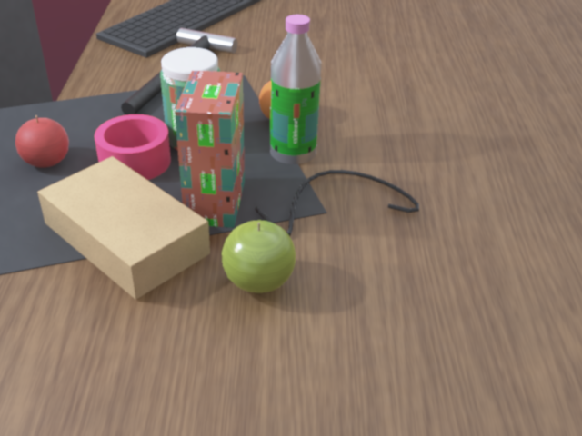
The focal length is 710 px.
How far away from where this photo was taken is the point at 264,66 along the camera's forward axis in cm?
123.8

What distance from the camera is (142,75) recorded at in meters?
1.202

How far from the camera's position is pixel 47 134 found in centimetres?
94.0

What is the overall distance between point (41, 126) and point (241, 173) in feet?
0.923

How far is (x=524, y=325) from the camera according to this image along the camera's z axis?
0.774 meters

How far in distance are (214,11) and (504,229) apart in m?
0.764

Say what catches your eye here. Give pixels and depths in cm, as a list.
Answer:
- box (212, 145): 81.1 cm

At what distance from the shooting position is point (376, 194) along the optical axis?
0.952 meters

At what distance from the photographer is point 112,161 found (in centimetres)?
90.5

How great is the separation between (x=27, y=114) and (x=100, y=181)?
30.2cm

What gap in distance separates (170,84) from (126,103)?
0.514 feet

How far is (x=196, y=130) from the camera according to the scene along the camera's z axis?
0.799 m

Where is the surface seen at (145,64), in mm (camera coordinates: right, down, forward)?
(-255, -270, 1234)

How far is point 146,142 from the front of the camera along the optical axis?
3.335 ft

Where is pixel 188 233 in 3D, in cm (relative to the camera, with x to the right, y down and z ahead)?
(-11.6, 1.8, 79.9)

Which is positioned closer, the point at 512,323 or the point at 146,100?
the point at 512,323

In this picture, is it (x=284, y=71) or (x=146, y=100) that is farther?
(x=146, y=100)

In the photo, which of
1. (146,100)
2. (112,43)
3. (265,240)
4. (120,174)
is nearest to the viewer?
(265,240)
